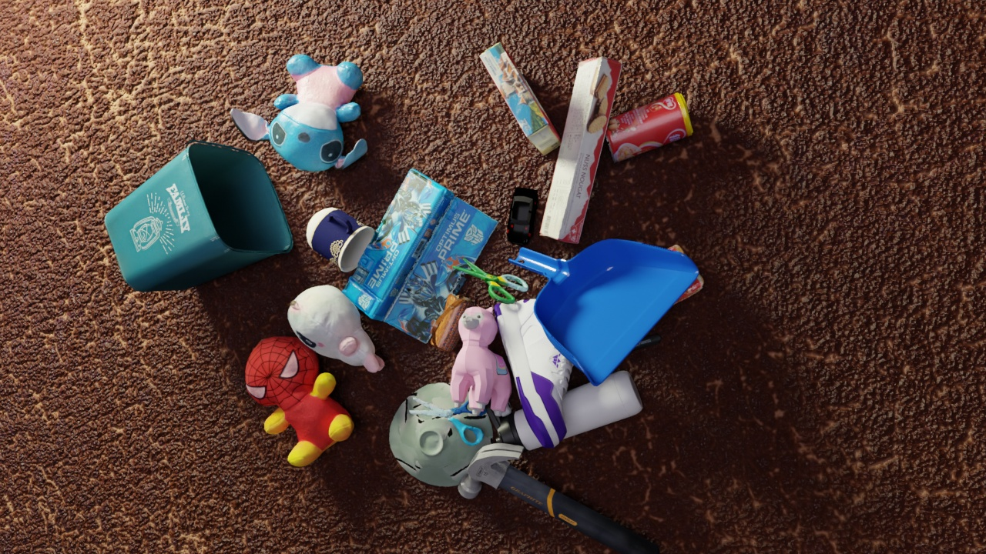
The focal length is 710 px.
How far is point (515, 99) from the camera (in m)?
1.051
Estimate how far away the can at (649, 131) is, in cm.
106.4
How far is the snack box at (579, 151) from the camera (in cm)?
106.8
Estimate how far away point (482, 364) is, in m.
1.042
